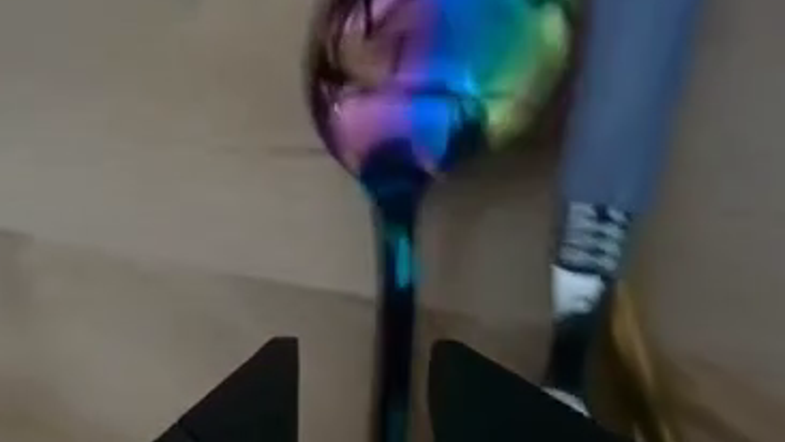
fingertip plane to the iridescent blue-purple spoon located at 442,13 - 0.015 meters.
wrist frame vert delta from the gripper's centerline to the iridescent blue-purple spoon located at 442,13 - 0.054 meters up.
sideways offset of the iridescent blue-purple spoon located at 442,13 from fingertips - 0.009 meters right.
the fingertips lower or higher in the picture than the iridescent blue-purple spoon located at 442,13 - Lower.
